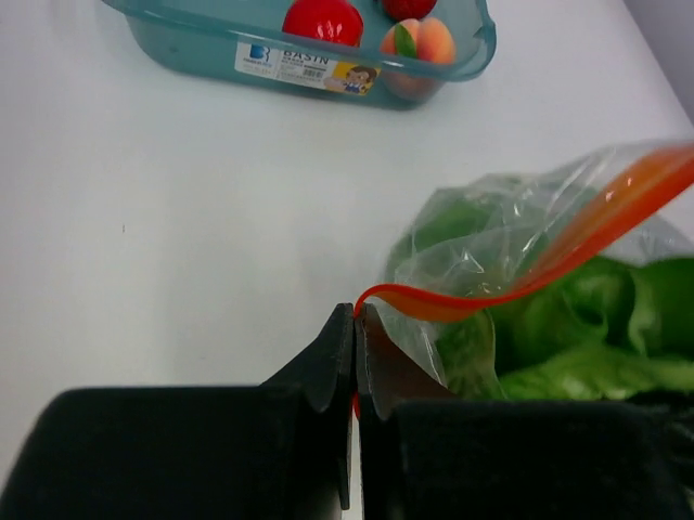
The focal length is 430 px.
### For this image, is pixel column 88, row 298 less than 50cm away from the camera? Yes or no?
Yes

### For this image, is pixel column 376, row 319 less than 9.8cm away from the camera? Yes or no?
No

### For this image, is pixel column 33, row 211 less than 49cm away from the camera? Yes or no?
Yes

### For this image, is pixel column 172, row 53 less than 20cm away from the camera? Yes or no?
No

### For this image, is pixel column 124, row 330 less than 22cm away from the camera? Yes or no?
No

